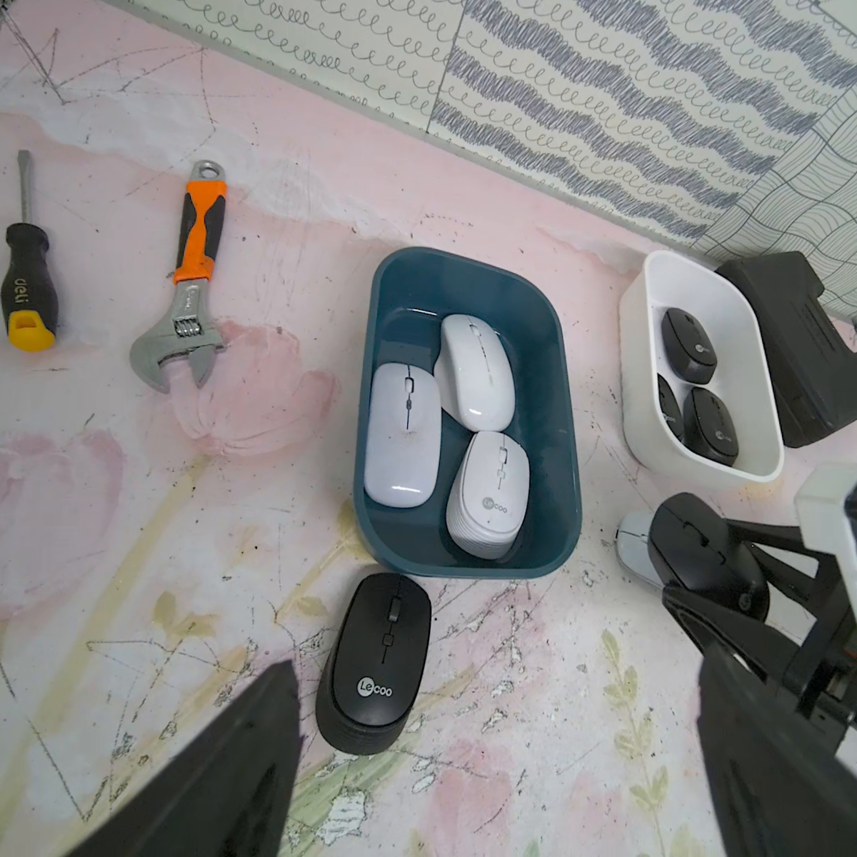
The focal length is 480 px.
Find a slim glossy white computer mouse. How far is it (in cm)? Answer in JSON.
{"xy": [485, 510], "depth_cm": 35.9}
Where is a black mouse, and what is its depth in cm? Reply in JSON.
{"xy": [371, 680], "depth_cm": 28.6}
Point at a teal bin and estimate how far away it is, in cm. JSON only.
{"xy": [428, 283], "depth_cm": 41.7}
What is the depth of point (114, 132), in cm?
39.0
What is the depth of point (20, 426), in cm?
28.9
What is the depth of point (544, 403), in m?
0.421
